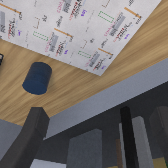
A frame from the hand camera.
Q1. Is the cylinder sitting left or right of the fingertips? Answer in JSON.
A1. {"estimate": "left"}

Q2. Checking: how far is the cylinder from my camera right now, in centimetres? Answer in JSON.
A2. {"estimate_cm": 20.6}

